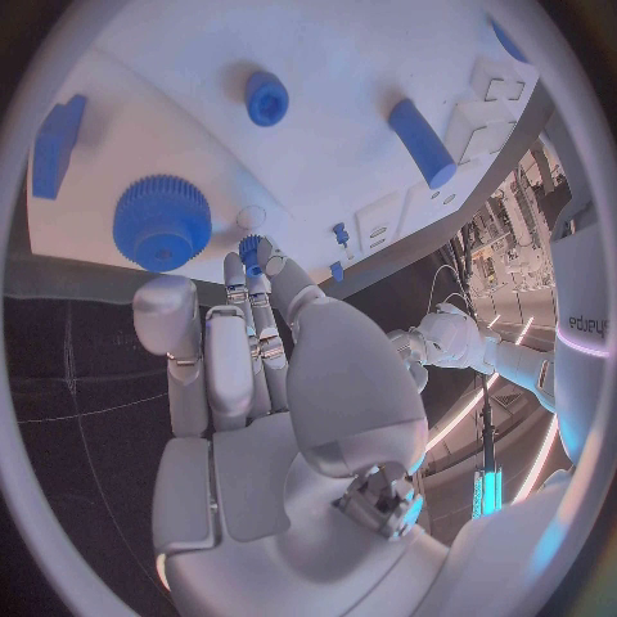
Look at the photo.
Question: distance from camera to the spot at [369, 125], in centimetres?
Answer: 6.9 cm or so.

Question: Depth of the spot at [336, 248] from the viewer, in centimetres?
Answer: It's roughly 23.4 cm from the lens.

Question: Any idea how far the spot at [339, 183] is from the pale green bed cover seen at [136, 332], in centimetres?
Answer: This photo doesn't show any pale green bed cover.

